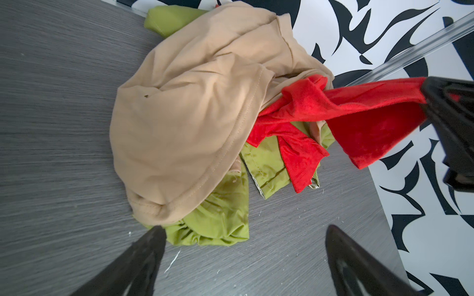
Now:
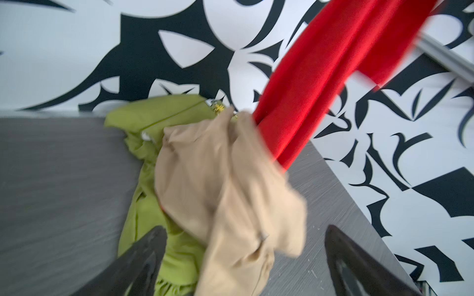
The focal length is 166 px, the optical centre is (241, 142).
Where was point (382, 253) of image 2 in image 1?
[396, 265]
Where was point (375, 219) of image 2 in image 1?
[397, 230]
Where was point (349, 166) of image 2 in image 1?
[389, 167]
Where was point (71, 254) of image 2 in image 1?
[90, 161]
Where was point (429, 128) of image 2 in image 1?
out of view
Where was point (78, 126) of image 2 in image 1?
[113, 18]
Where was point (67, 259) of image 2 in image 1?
[86, 165]
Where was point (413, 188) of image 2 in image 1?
[462, 215]
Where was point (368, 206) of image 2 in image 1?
[393, 215]
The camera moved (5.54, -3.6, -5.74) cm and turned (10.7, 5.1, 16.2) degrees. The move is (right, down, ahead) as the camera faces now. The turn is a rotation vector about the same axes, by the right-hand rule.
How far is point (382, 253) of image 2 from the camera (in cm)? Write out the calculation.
In image 1: (396, 265)
Lens distortion: small, but non-square pixels can throw off triangulation
Depth by eye ≈ 53.9 cm
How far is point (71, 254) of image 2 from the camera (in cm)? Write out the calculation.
In image 1: (90, 161)
Lens distortion: small, but non-square pixels can throw off triangulation
Depth by eye ≈ 20.9 cm
